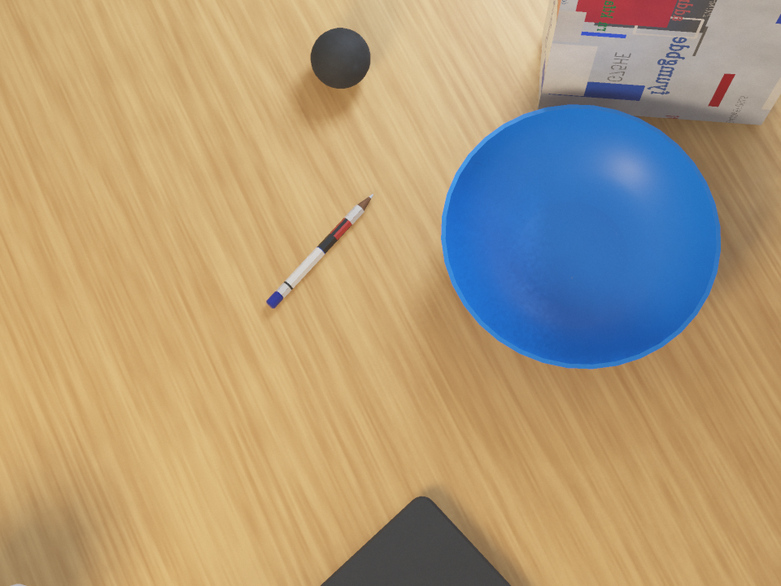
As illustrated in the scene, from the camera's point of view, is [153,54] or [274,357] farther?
[153,54]

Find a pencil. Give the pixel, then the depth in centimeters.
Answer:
[317,253], 92.4 centimeters

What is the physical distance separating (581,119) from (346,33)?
0.174 m

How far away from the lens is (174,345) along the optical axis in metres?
0.915

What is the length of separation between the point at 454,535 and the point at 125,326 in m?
0.266

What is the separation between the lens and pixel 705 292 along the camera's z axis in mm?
870

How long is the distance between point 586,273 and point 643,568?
0.201 m

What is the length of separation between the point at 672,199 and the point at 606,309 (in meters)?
0.088

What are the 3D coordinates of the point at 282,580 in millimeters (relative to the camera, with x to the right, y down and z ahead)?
(-70, 187, 869)

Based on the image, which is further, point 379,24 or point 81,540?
point 379,24

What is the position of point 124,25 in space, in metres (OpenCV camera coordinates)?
(-0.196, -0.197, 0.984)

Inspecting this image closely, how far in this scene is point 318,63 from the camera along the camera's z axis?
93.6 centimetres

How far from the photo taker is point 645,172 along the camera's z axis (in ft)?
3.025

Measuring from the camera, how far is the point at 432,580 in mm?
856

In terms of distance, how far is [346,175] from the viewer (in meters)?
0.948

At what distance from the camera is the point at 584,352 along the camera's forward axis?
885mm

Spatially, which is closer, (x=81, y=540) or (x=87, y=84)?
(x=81, y=540)

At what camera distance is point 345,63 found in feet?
3.053
